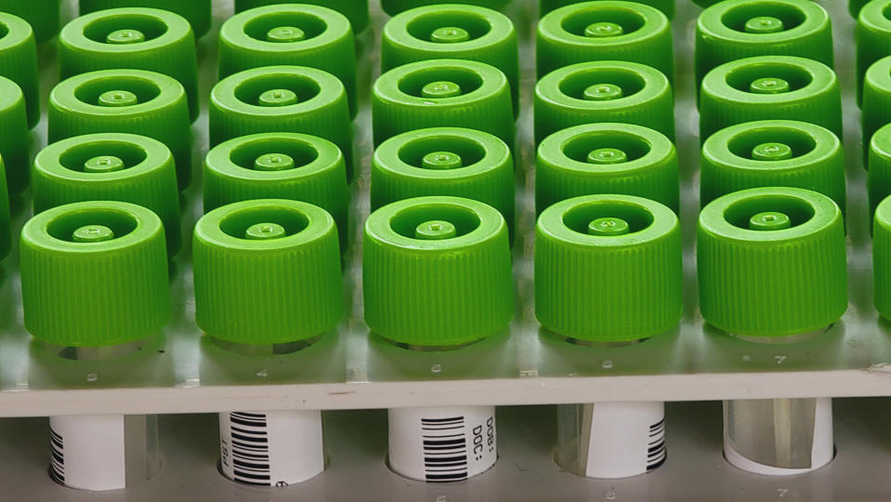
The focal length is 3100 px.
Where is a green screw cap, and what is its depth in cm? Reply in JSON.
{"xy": [437, 270], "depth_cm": 35.6}
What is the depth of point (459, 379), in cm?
35.8
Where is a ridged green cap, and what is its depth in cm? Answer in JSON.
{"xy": [772, 261], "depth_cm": 35.6}
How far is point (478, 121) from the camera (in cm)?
39.3
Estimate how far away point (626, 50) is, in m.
0.411
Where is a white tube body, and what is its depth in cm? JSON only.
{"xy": [442, 442], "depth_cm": 36.6}
